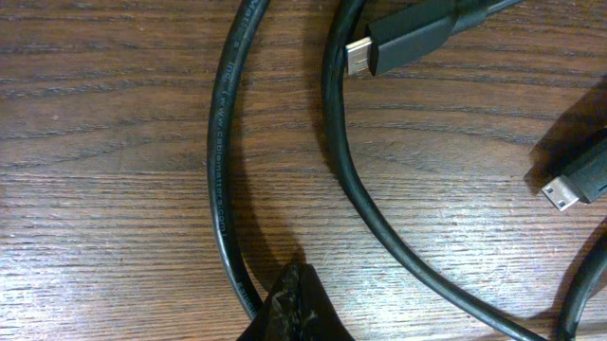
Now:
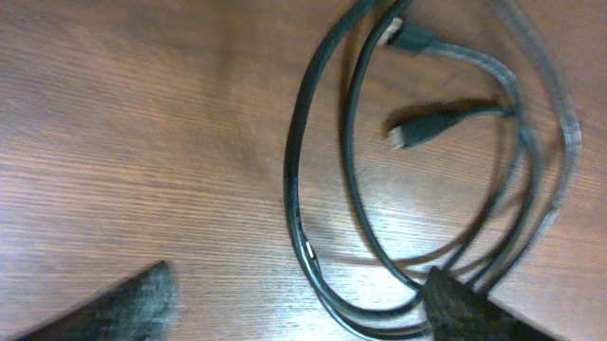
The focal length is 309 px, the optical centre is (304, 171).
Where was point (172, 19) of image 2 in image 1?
[168, 123]
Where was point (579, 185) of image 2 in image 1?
out of view
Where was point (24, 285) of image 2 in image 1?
out of view
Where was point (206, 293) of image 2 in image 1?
out of view
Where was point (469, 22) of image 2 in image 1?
out of view
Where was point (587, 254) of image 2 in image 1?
out of view
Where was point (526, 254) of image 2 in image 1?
out of view
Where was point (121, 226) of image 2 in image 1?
out of view
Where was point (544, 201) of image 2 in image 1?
out of view
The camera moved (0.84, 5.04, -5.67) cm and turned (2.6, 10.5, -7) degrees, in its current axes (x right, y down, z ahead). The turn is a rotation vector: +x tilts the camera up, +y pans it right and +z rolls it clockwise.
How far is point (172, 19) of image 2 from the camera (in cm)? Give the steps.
In image 1: (168, 123)
Lens distortion: small
Corrected for the turn = (168, 123) rotated by (-2.6, -10.5, 7) degrees = (102, 112)
Parallax in y = 112 - 19 = 93 px
Pixels from centre = 112 - 171 = -59 px
Depth = (focal length · move down - pixels from centre · move ahead) / parallax = (309 · 5.04 - (-59) · (-5.67)) / 93 = (1557.36 - 334.53) / 93 = 1222.83 / 93 = 13.1 cm
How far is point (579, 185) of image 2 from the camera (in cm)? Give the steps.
In image 1: out of view, so can't triangulate
Depth ≈ 24.2 cm
